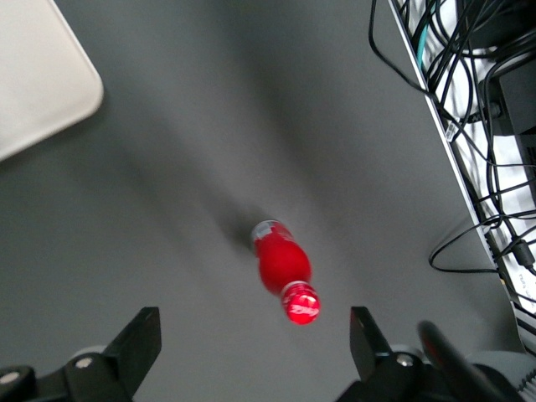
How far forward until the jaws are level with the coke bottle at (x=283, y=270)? 5.0 inches
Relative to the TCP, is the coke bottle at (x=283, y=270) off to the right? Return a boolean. True
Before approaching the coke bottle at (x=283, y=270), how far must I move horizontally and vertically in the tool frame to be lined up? 0.8 inches right, then 0.9 inches down
